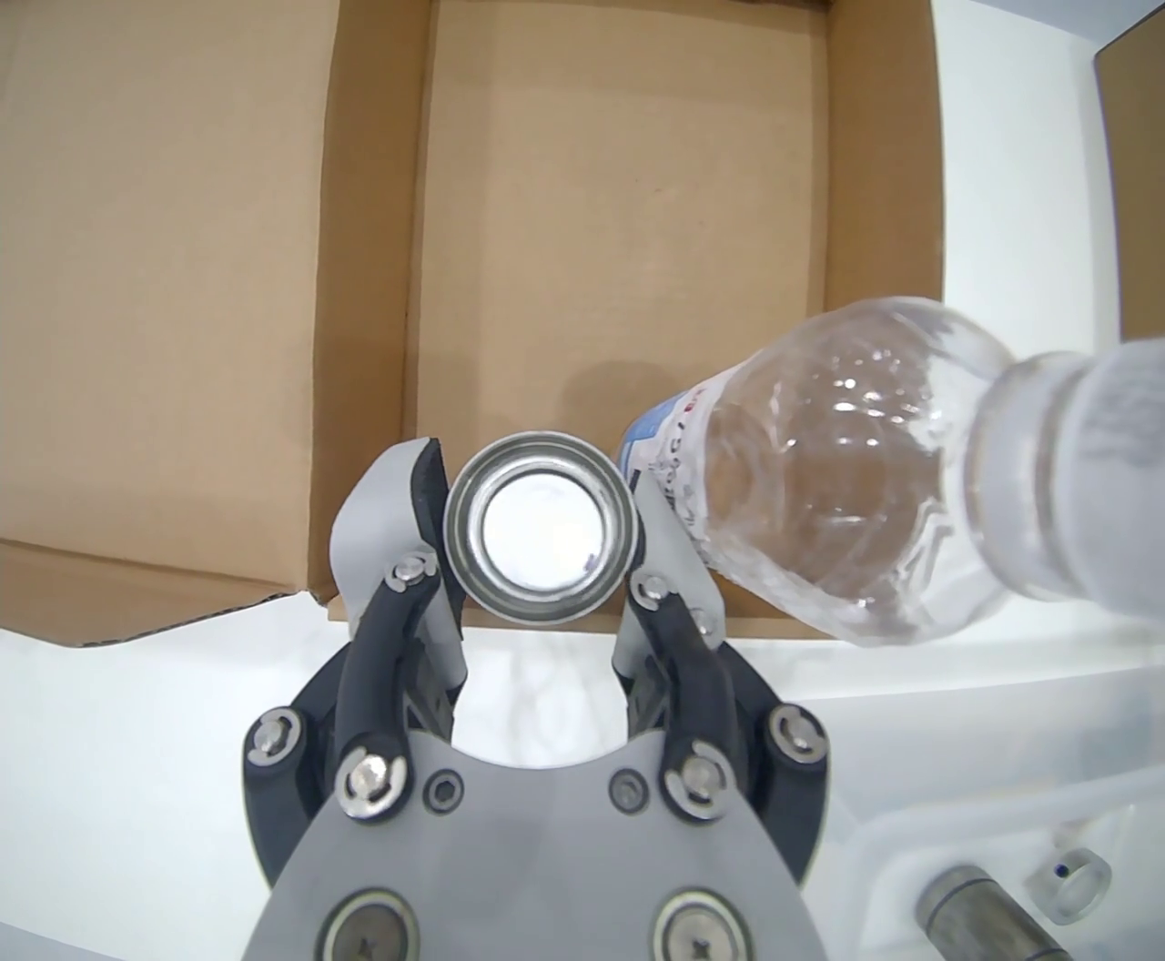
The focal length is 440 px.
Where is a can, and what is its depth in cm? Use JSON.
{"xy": [540, 515], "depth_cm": 10.3}
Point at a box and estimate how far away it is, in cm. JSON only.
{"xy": [293, 238], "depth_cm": 14.3}
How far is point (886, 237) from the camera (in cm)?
16.7
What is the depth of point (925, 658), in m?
0.219
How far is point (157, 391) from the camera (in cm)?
15.3
